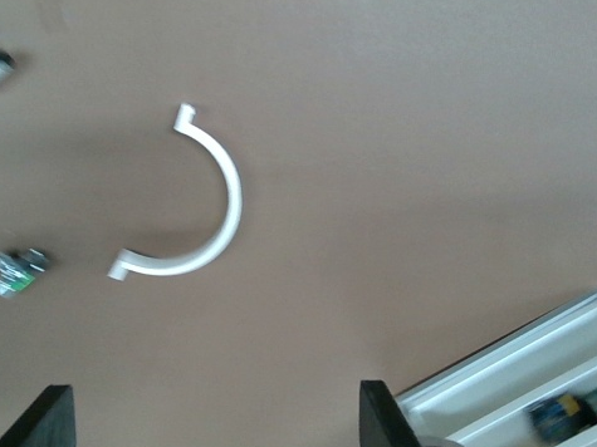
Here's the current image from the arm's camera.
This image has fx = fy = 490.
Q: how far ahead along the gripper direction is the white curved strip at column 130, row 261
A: 34.2 cm.
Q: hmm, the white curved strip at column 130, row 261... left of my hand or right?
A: Left.
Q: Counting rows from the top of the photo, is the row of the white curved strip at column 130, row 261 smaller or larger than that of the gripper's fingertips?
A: Smaller.
